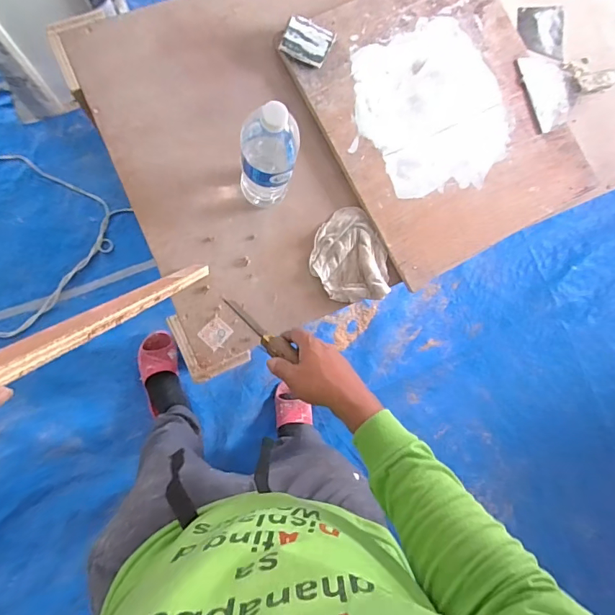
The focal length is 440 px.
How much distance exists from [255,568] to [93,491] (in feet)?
4.20

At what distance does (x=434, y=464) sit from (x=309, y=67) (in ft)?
2.20

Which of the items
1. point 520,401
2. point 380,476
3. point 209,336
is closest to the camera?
point 380,476

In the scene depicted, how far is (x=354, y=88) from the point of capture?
2.550 feet

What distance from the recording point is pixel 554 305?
63.83 inches

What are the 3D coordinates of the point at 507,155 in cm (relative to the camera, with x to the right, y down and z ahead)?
(36.8, -28.1, 81.4)

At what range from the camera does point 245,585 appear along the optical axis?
0.30 m

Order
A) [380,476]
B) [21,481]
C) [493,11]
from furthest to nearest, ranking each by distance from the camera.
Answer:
[21,481], [493,11], [380,476]

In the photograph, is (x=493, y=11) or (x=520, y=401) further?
(x=520, y=401)

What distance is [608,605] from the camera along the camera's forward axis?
146.3cm

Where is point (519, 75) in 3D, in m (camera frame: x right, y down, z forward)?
(0.394, -0.431, 0.820)

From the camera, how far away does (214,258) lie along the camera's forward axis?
733mm

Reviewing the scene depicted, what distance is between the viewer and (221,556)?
13.06 inches

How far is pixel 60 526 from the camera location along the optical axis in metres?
1.33

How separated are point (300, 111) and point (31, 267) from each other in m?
1.06

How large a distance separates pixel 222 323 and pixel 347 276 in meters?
0.23

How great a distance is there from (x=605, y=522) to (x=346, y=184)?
1.60 m

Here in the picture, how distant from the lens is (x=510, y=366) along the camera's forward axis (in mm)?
1586

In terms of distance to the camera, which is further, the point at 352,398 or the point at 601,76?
the point at 601,76

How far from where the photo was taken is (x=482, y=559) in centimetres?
37.9

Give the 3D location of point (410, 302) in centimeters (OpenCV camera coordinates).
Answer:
(35.9, -1.6, 154.6)

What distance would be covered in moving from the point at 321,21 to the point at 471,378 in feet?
4.00

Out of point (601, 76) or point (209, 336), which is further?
point (601, 76)
